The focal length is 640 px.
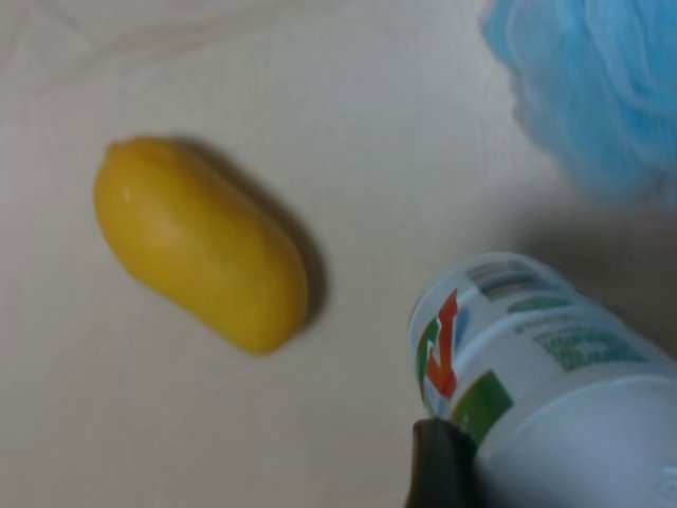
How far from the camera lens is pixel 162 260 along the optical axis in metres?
0.279

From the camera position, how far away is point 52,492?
1.174 ft

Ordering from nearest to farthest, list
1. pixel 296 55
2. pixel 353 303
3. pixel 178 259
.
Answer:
pixel 178 259 → pixel 296 55 → pixel 353 303

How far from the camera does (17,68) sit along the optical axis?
0.311 meters

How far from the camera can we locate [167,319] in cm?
33.9

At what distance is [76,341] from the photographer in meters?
0.340

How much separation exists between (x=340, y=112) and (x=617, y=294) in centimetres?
17.6

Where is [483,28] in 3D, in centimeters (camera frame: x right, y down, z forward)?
(6.8, -11.3, 31.6)

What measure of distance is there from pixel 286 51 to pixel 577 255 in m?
0.183

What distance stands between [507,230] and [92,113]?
21.7 centimetres

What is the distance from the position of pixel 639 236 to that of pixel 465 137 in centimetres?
10.6

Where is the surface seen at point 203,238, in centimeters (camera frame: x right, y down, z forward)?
(-6.1, -0.9, 27.8)

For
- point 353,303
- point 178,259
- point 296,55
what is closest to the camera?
point 178,259

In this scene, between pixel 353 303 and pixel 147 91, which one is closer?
pixel 147 91

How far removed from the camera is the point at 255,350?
11.90 inches

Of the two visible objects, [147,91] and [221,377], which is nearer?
[147,91]

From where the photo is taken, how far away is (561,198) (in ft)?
1.095

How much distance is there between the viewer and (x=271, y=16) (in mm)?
311

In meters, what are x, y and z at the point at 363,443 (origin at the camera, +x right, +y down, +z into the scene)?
(0.011, 0.103, 0.358)

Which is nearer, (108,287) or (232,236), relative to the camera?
(232,236)

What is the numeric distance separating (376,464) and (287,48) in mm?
227

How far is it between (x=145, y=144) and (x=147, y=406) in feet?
0.479

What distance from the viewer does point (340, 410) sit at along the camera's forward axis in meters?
0.353
